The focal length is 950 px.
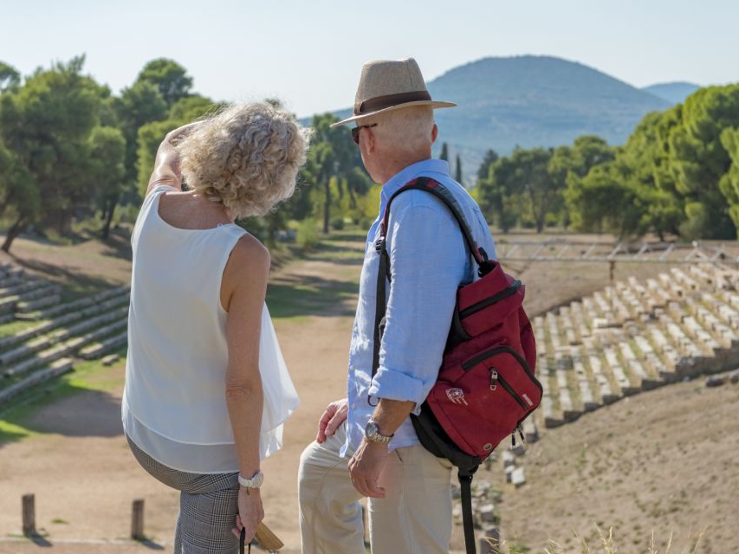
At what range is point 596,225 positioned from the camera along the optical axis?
138 ft

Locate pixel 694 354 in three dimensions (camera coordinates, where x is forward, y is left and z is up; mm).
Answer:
(14384, -4929, -1176)

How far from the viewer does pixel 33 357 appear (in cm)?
1919

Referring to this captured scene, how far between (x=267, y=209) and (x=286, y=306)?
2868 centimetres

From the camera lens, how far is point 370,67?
2.93m

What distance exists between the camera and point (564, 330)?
22.1 m

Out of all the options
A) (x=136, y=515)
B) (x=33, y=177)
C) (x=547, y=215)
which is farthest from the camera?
(x=547, y=215)

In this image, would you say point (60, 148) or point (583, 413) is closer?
point (583, 413)

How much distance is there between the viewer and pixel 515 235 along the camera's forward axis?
5939 cm

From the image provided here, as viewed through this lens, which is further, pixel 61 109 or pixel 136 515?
pixel 61 109

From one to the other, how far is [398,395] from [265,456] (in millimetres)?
640

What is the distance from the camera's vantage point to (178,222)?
277 cm

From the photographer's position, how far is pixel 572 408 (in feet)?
46.4

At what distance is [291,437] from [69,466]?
135 inches

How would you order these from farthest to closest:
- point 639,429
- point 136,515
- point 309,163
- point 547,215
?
point 547,215 > point 309,163 > point 639,429 > point 136,515

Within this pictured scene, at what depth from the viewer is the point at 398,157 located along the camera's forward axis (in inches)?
114

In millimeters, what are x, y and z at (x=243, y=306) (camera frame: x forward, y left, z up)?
(2677, 355, -84)

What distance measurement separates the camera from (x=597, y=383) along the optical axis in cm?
1552

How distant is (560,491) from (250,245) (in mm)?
8837

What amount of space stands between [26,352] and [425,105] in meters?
17.9

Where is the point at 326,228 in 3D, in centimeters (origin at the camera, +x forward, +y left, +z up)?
(6706, 307, 347)

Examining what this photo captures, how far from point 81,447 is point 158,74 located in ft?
183

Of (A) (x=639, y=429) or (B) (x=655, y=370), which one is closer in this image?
(A) (x=639, y=429)
